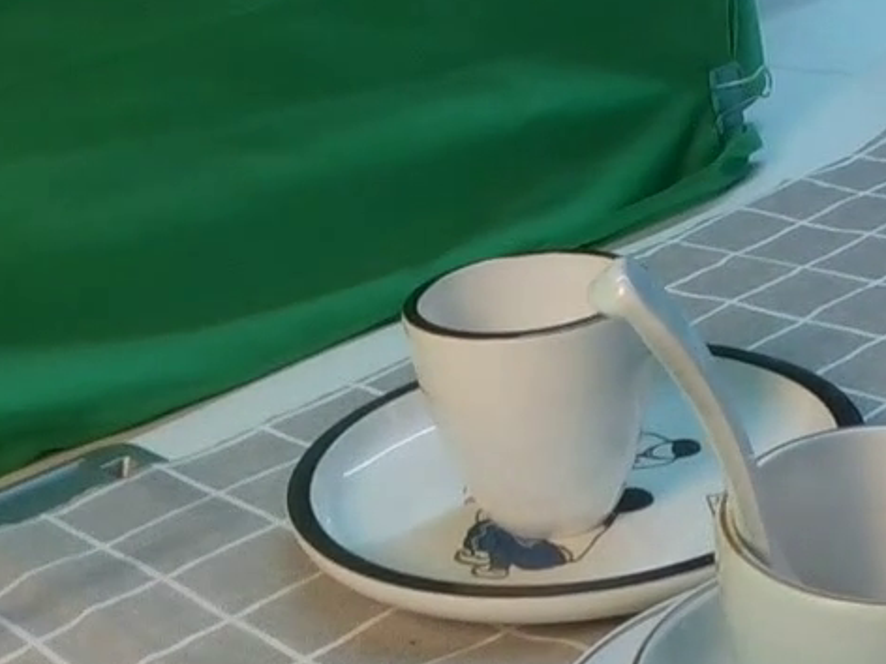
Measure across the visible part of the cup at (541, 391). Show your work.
True span: about 9.3 cm
Opposite edges: (494, 259), (591, 530)
Span in the image = sqrt((591 - 494)^2 + (530 - 259)^2) = 288 px
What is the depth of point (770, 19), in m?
1.209
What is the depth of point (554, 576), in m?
0.523
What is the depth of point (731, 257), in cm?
77.9
